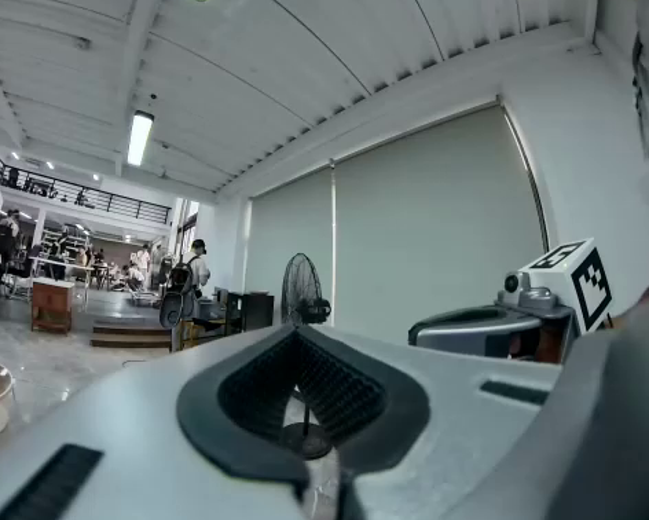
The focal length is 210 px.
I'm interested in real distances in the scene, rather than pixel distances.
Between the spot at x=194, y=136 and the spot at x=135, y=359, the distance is 3.0 m.
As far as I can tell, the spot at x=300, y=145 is 2.2 m from the camera.
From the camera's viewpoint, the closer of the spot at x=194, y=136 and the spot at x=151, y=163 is the spot at x=194, y=136.
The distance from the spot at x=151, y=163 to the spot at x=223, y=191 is 1.4 m.
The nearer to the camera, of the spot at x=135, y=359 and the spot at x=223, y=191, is the spot at x=135, y=359.
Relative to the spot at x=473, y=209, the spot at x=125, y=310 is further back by 1.7 m.
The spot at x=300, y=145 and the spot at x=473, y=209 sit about 1.9 m from each other.
